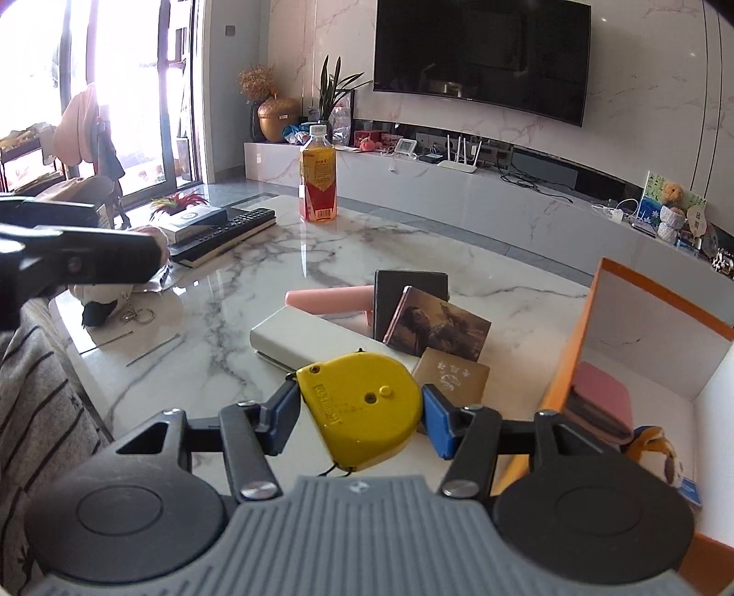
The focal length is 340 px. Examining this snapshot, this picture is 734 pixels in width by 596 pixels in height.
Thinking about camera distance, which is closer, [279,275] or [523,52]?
[279,275]

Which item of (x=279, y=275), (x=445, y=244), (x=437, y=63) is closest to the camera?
(x=279, y=275)

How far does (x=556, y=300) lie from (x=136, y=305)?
578 mm

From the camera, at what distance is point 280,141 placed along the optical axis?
2.189 metres

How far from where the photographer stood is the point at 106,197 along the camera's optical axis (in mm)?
1137

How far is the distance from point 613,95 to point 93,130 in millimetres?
2442

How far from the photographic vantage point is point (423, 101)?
1.710 metres

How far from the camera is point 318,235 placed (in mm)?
569

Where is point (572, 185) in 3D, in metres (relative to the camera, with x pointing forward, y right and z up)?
(1.488, 1.109, 0.653)

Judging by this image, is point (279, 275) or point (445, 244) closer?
point (279, 275)

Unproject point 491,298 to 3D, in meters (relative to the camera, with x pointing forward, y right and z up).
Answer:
(0.434, 0.170, 0.014)

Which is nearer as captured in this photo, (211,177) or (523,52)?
(523,52)

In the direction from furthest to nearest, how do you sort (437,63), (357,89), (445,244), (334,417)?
(357,89)
(437,63)
(445,244)
(334,417)

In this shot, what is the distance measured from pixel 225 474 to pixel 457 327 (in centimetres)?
22.9

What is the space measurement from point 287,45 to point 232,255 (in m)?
2.420

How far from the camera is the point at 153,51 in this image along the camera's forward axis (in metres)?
1.624

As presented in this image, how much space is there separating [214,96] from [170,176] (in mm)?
716

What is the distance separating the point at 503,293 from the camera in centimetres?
44.7

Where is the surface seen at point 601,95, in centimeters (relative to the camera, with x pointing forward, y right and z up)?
(112.8, 117.4, 104.9)

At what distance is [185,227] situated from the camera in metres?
0.487

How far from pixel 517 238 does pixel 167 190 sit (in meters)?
2.479

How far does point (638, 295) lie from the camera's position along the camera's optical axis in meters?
0.283

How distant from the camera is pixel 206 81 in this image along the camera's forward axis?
77.35 inches
